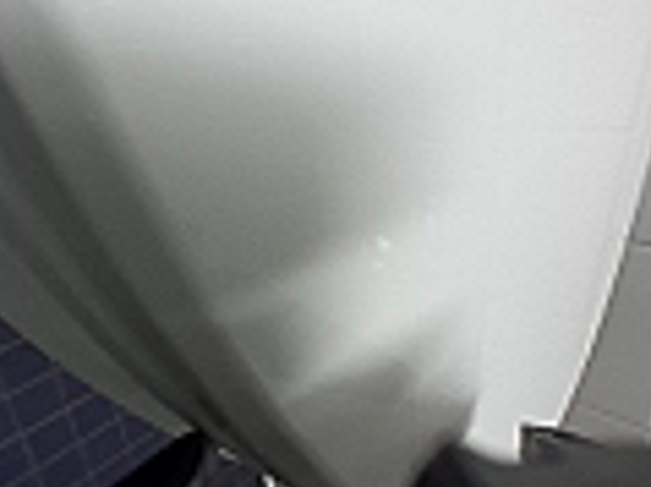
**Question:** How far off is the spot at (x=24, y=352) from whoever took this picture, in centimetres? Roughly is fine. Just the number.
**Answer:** 47

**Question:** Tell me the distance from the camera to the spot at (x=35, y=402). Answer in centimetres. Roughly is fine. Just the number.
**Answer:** 48

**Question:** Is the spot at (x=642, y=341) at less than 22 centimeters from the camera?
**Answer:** no

